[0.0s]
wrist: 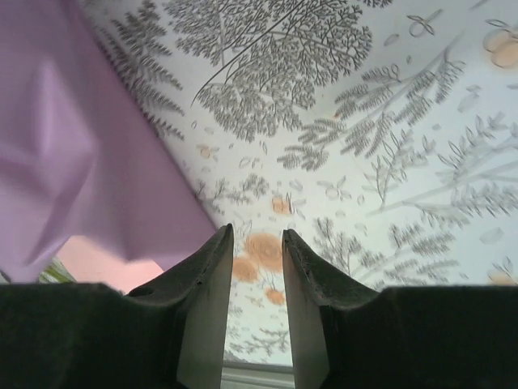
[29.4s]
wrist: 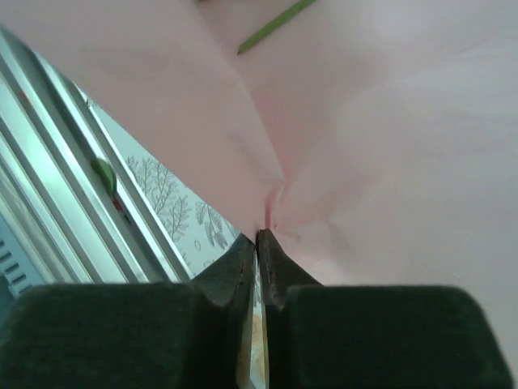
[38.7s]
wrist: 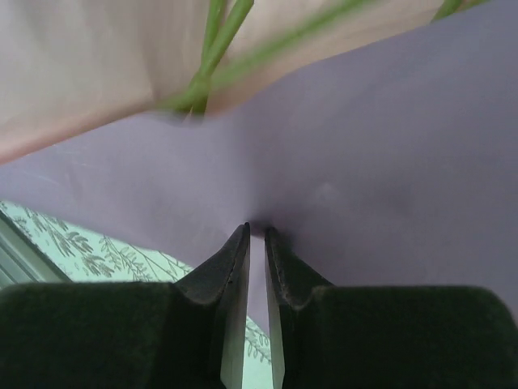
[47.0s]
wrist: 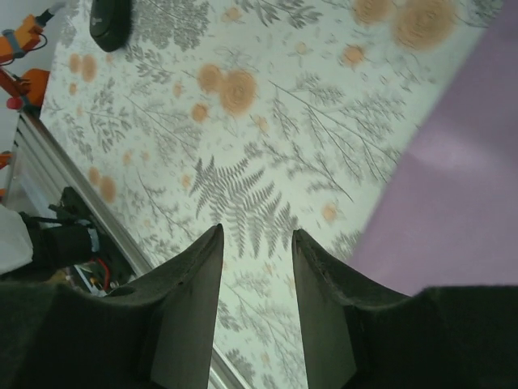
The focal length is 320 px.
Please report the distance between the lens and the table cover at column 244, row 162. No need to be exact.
Roughly 33 centimetres.

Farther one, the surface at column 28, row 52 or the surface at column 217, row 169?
The surface at column 28, row 52 is further.

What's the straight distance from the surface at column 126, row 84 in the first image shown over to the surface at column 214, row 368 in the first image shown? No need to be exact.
Close to 20 centimetres.

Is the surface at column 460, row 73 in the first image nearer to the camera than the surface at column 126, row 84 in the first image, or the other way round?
The surface at column 460, row 73 in the first image.

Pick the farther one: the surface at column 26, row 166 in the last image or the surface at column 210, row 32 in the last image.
The farther one is the surface at column 26, row 166 in the last image.

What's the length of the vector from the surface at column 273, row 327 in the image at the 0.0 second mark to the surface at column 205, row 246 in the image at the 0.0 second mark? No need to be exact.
They're about 23 centimetres apart.

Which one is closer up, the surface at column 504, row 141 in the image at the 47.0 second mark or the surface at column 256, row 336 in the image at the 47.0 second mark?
The closer one is the surface at column 504, row 141 in the image at the 47.0 second mark.

